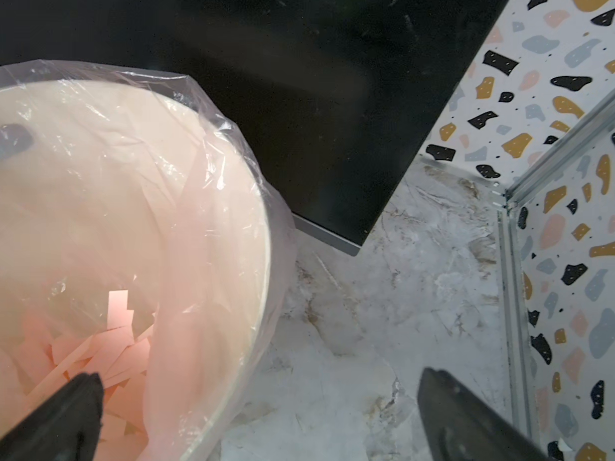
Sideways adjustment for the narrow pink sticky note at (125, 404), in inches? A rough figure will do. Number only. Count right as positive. -5
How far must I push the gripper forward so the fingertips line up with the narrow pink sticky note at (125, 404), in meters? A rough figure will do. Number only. 0.14
